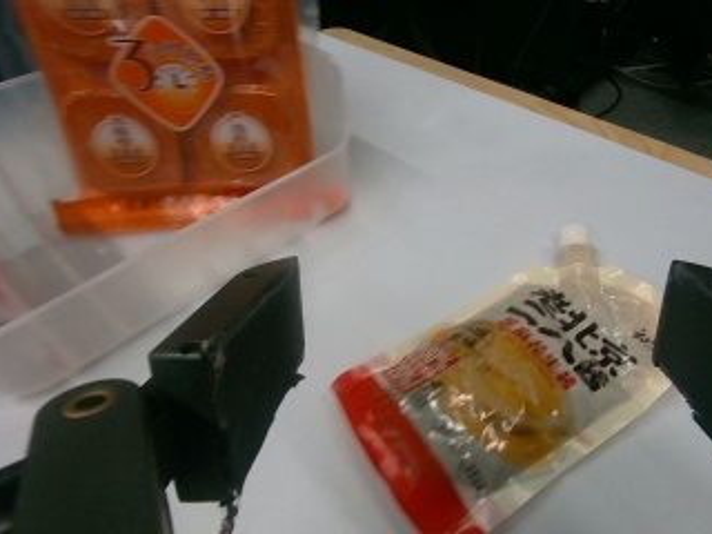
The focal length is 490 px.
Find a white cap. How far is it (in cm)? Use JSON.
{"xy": [575, 234], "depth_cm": 26.7}
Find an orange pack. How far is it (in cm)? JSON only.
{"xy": [174, 72], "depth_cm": 27.2}
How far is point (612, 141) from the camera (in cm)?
39.5
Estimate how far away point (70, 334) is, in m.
0.222
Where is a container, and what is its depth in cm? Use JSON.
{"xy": [83, 290], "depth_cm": 21.4}
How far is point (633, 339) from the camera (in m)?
0.231
